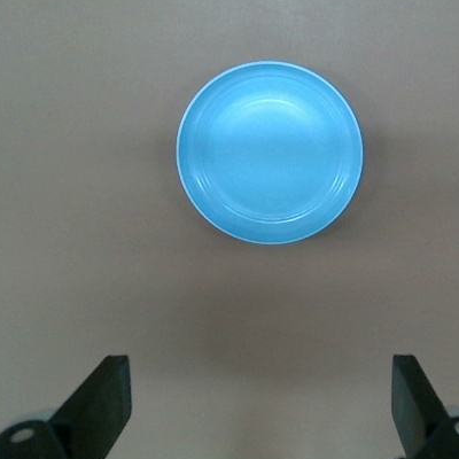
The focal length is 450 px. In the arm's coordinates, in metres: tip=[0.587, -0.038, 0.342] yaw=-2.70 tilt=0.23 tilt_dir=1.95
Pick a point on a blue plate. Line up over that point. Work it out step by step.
Blue plate: pixel (270, 148)
Spot straight below the gripper: (285, 155)
Offset right in the image ≈ -0.016 m
Offset up in the image ≈ 0.008 m
Image right, in the arm's axes = (cos(yaw), sin(yaw)) = (cos(-2.70), sin(-2.70)) = (-0.904, -0.427)
Image up, in the arm's axes = (-sin(yaw), cos(yaw)) = (0.427, -0.904)
Move = offset right * image right + offset up * image up = -0.016 * (-0.904, -0.427) + 0.008 * (0.427, -0.904) = (0.018, 0.000) m
Goal = tip + move = (0.587, -0.038) + (0.018, 0.000) = (0.605, -0.038) m
Distance to move = sqrt(0.018^2 + 0.000^2) = 0.018 m
Lined up already (within 0.02 m)? 0.018 < 0.02, so yes
